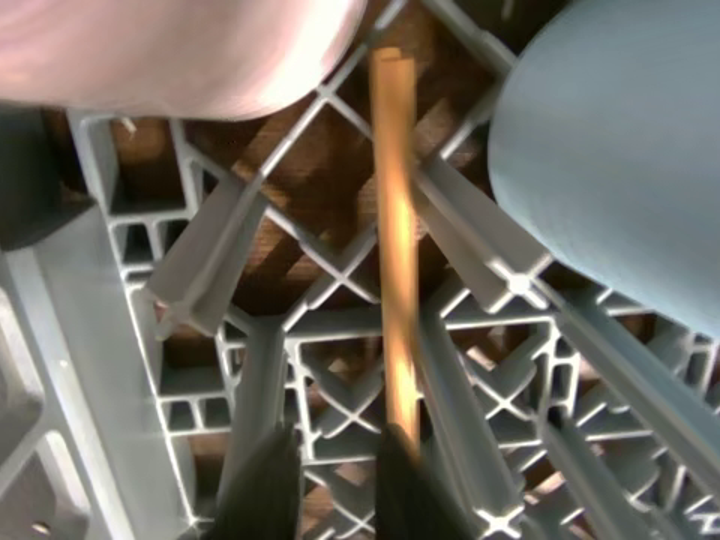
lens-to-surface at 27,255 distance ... 4.2 in
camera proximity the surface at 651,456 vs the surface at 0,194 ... the surface at 0,194
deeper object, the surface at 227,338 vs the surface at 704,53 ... the surface at 227,338
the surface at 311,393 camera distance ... 7.1 in
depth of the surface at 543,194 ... 4.5 in
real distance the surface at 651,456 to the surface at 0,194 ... 9.4 in
